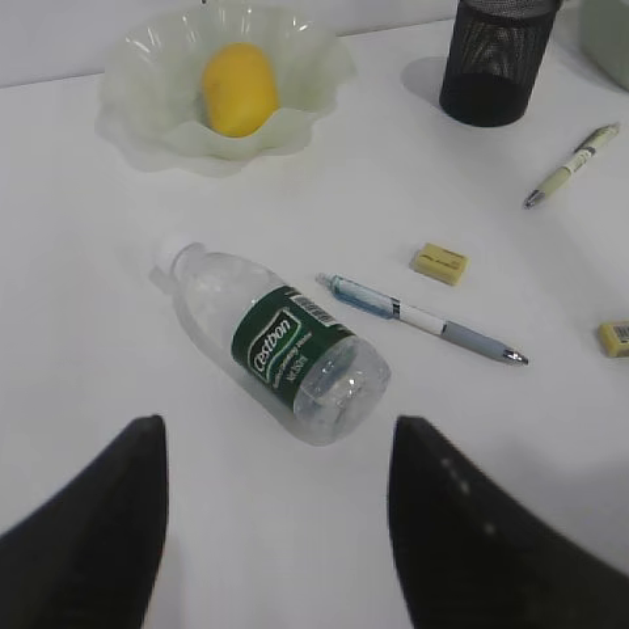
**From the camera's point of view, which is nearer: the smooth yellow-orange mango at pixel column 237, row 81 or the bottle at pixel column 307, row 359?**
the bottle

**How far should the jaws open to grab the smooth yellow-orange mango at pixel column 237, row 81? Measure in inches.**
2.4 inches

